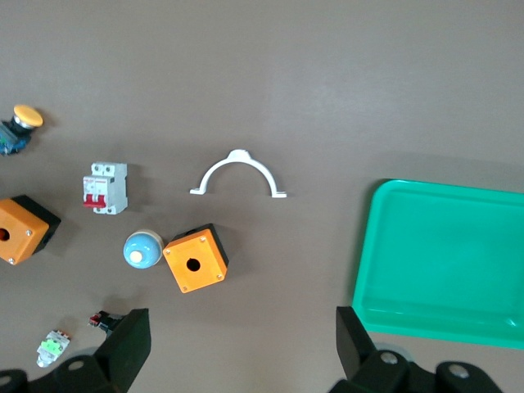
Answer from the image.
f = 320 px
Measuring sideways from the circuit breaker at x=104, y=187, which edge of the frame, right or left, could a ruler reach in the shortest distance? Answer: Left
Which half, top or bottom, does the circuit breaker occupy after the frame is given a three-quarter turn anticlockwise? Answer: Top
